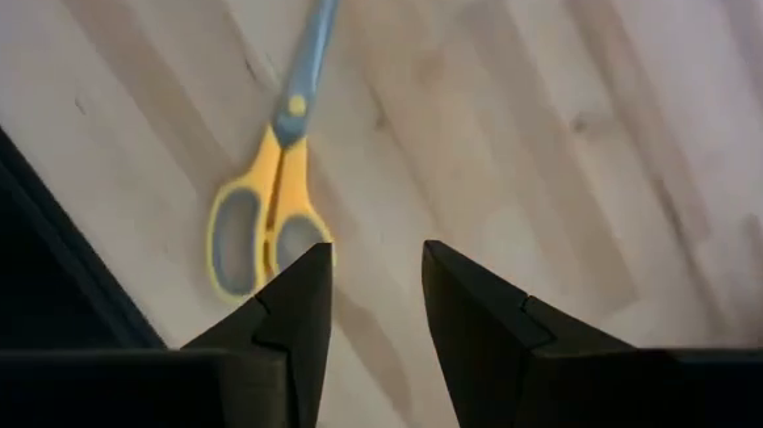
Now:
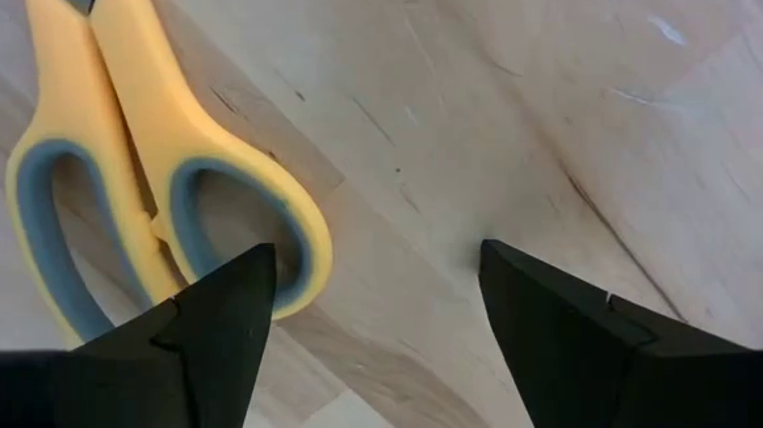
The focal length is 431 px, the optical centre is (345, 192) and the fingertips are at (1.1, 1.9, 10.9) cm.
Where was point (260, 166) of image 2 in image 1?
[323, 222]
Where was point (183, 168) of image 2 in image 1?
[291, 216]
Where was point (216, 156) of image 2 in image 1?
[307, 215]
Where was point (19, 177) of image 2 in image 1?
[222, 203]
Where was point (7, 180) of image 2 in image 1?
[215, 203]
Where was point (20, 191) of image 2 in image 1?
[219, 209]
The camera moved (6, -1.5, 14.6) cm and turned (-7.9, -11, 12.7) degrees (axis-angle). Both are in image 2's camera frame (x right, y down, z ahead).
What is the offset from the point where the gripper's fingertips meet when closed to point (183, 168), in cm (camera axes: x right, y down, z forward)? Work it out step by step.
Same point in image 1: (291, 216)
Lens distortion: small
Without the rotation = (291, 216) rotated by (7.9, 11, -12.7) degrees = (374, 159)
Parallax in x = 374 − 183 = 191 px
Pixels from centre = 374 − 345 = 29 px
Depth = (focal length × move right − pixels from centre × move ahead) / parallax = (431 × 6 − 29 × 14.6) / 191 = (2586 − 423.4) / 191 = 2162.6 / 191 = 11.3 cm
Right of the camera = (x − centre x) × depth / focal length = (183 − 345) × 11.3 / 431 = -4.2 cm
Down from the camera = (y − centre y) × depth / focal length = (168 − 192) × 11.3 / 431 = -0.6 cm
Offset = (right, down, depth) − fingertips = (-4.2, -0.6, 11.3) − (1.1, 1.9, 10.9) = (-5.3, -2.5, 0.4) cm
Would closing now pinch that exact spot? no
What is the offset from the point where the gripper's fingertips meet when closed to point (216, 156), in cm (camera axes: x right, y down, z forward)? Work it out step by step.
Same point in image 1: (307, 215)
Lens distortion: small
Without the rotation = (307, 215) rotated by (7.9, 11, -12.7) degrees = (389, 154)
Parallax in x = 389 − 216 = 173 px
Pixels from centre = 389 − 345 = 44 px
Depth = (focal length × move right − pixels from centre × move ahead) / parallax = (431 × 6 − 44 × 14.6) / 173 = (2586 − 642.4) / 173 = 1943.6 / 173 = 11.2 cm
Right of the camera = (x − centre x) × depth / focal length = (216 − 345) × 11.2 / 431 = -3.4 cm
Down from the camera = (y − centre y) × depth / focal length = (156 − 192) × 11.2 / 431 = -0.9 cm
Offset = (right, down, depth) − fingertips = (-3.4, -0.9, 11.2) − (1.1, 1.9, 10.9) = (-4.5, -2.8, 0.3) cm
Would closing now pinch that exact spot? no
